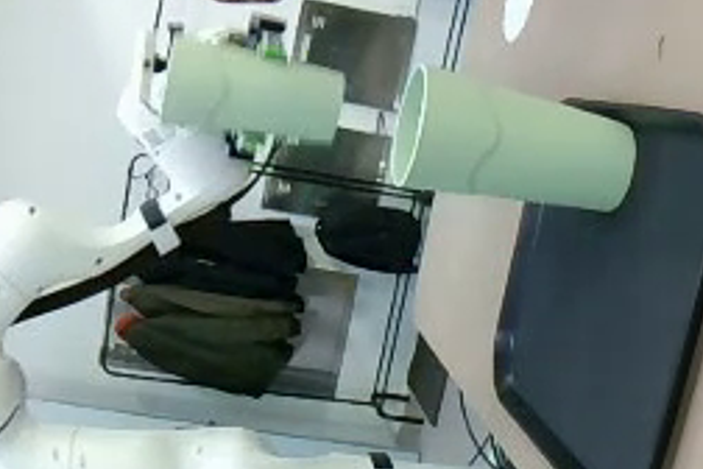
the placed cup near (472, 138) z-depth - 64.9 centimetres
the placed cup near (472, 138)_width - 6.9 centimetres
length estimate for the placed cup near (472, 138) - 17.0 centimetres
